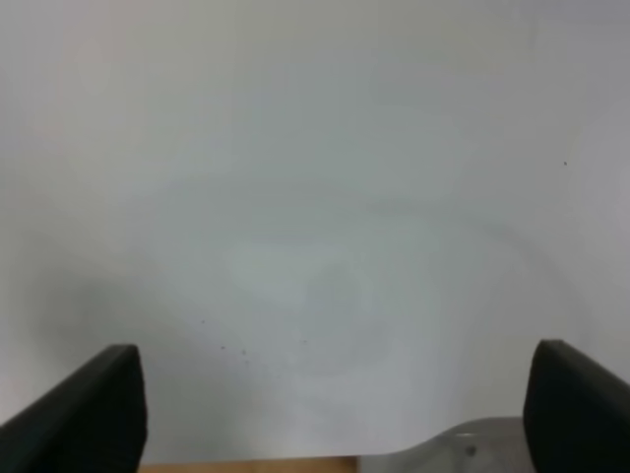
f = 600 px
How far into the scene is pixel (39, 383), counting from the camera? Answer: 345 mm
what depth is pixel (86, 178) at Answer: 294 mm
Length of the straight line joining pixel (88, 63) and pixel (586, 159)? Answer: 230 mm
